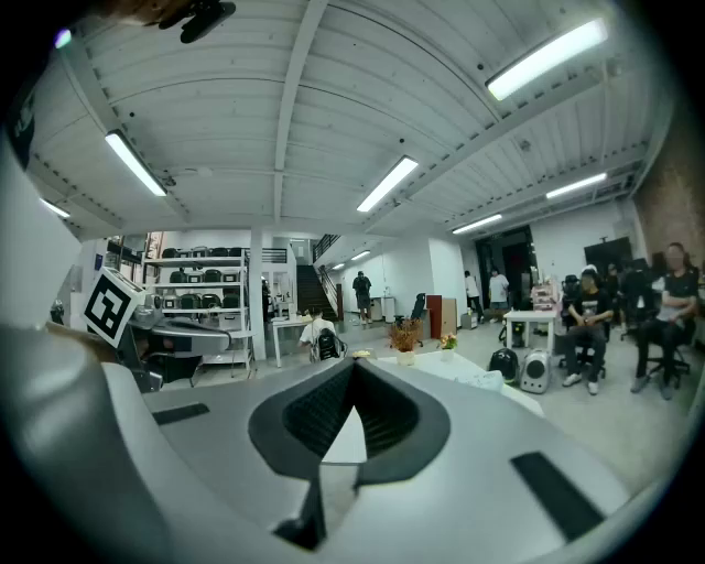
| the point at (448, 338) camera range | 0.80 m. |
| farther target (the point at (306, 130), the point at (285, 365)) | The point at (285, 365). |
| lens-to-point at (431, 198) distance | 2.79 m. |
| distance from the point at (274, 195) to the point at (285, 365) | 2.73 m. |
| depth at the point at (274, 195) | 2.19 m. |
| the point at (227, 174) depth value | 1.72 m. |
| camera range to the point at (322, 169) | 1.97 m. |
